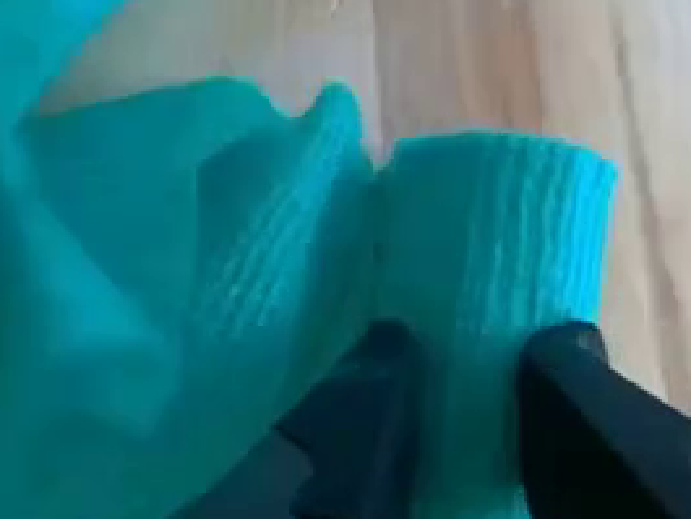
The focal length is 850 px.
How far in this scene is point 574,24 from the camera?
0.487 feet

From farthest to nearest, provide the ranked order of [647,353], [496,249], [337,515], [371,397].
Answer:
1. [647,353]
2. [496,249]
3. [371,397]
4. [337,515]

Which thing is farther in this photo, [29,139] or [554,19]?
[554,19]

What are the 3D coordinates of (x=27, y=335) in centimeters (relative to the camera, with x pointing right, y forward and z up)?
(-3.9, 10.7, -0.9)

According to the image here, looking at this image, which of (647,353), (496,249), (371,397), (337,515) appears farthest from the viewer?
(647,353)

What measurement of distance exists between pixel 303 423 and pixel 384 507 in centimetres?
1.1

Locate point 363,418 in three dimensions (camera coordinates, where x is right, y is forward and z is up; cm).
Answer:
(0.2, 7.9, -1.5)

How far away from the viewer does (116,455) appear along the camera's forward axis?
4.22 inches

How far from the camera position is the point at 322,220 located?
0.378 ft

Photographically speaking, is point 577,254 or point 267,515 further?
point 577,254

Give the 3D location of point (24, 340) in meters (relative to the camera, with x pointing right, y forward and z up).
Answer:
(-0.039, 0.107, -0.010)

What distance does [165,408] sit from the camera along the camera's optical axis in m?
0.108

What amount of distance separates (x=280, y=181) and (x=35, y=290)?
33mm

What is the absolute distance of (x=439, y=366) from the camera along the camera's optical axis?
104mm

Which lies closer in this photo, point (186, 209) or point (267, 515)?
point (267, 515)

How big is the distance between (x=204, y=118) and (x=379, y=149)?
0.032 m

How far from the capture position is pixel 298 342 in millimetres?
111

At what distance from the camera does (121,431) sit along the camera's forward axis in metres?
0.107

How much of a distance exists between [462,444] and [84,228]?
57mm

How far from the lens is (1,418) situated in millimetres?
108

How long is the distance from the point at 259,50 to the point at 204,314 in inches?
2.03

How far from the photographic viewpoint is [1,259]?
0.109 m

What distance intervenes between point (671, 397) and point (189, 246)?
3.22 inches
